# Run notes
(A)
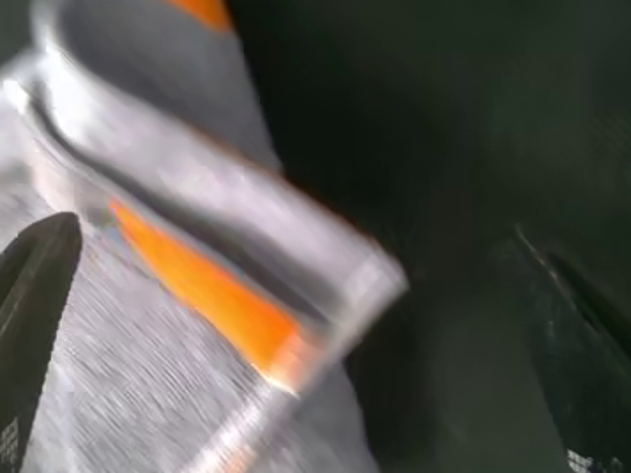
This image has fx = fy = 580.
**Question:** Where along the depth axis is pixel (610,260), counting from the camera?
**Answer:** 16.3 cm

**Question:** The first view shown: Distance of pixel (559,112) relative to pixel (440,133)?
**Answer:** 2.9 cm

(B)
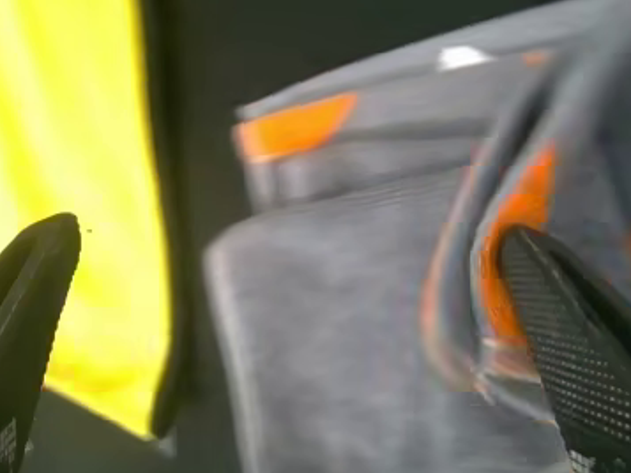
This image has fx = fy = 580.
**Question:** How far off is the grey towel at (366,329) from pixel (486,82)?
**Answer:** 9.6 cm

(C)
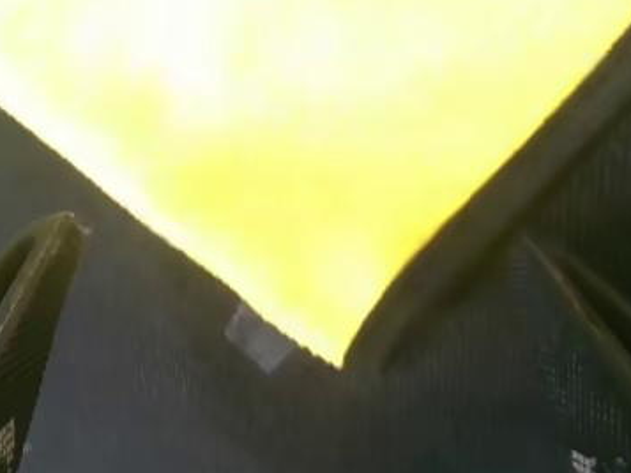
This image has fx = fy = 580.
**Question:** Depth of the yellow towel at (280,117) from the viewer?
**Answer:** 13.2 cm

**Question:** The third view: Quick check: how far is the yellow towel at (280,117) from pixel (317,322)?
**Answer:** 5.1 cm

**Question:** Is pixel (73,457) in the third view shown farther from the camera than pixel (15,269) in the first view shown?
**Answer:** Yes

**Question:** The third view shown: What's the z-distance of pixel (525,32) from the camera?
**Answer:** 11.7 cm

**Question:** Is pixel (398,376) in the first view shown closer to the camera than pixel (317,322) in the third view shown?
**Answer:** No

